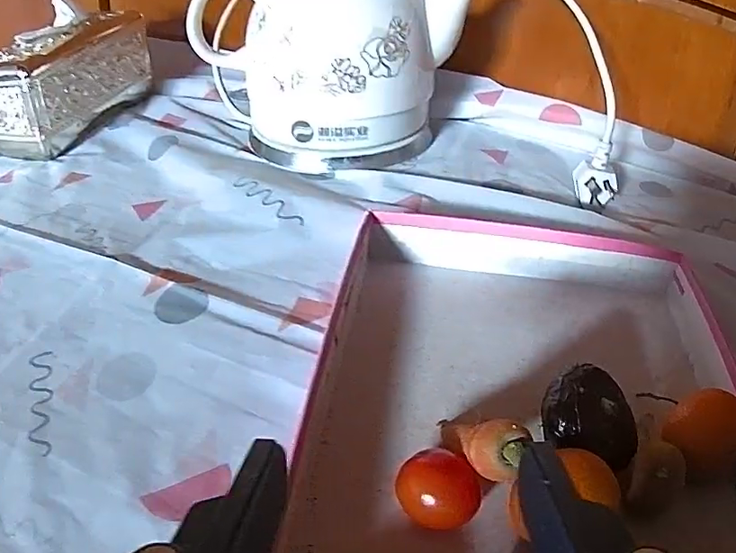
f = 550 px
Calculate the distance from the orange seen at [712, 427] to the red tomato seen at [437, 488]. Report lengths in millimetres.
114 mm

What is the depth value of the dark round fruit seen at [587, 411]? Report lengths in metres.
0.199 m

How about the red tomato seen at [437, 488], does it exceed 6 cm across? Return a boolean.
false

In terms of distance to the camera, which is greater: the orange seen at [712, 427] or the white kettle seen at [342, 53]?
the white kettle

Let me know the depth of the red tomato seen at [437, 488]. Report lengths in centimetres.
17.7 cm

